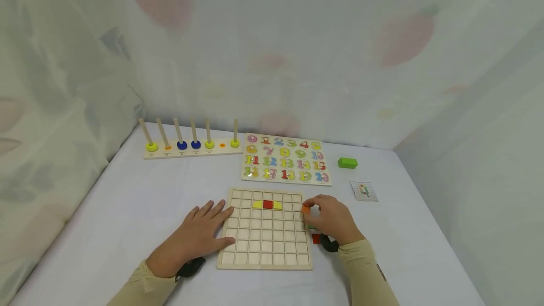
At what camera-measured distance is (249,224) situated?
1.722ft

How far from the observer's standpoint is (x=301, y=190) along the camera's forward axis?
624mm

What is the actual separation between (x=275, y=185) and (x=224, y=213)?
0.179 meters

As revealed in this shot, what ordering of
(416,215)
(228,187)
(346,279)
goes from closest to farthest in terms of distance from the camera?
(346,279) → (228,187) → (416,215)

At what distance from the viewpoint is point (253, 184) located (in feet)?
1.998

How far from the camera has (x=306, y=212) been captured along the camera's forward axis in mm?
539

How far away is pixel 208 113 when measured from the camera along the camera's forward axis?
69.4 centimetres

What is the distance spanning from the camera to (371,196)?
668 mm

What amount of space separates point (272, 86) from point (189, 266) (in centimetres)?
57.5

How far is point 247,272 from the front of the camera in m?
0.446

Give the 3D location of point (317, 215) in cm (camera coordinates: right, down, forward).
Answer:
(10.0, 17.2, 49.3)

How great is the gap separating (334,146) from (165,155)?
0.635 m

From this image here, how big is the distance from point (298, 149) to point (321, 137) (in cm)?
12.5

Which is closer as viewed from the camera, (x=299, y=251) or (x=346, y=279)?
(x=346, y=279)

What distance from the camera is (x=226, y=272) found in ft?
1.433

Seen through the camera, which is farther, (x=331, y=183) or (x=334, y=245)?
(x=331, y=183)

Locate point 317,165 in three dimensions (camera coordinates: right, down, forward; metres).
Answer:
(0.143, 0.049, 0.715)

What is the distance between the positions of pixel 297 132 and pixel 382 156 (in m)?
0.385

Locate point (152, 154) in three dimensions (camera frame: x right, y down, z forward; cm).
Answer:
(-38.7, 0.4, 61.4)

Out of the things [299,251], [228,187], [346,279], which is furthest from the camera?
[228,187]

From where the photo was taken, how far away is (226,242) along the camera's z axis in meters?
0.465

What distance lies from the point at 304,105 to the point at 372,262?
0.533 metres

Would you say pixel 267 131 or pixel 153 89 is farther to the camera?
pixel 267 131
